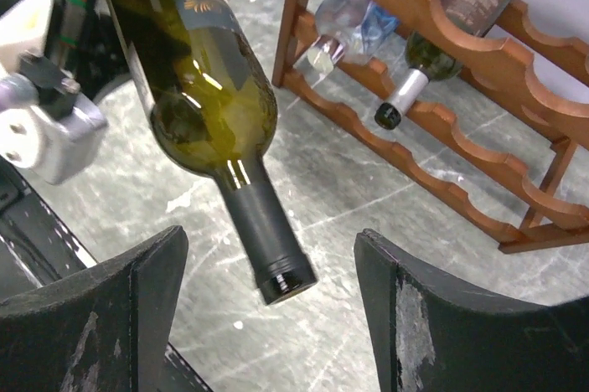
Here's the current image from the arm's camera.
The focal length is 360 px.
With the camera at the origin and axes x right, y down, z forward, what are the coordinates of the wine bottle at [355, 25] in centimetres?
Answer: (7.3, -16.8, 37.1)
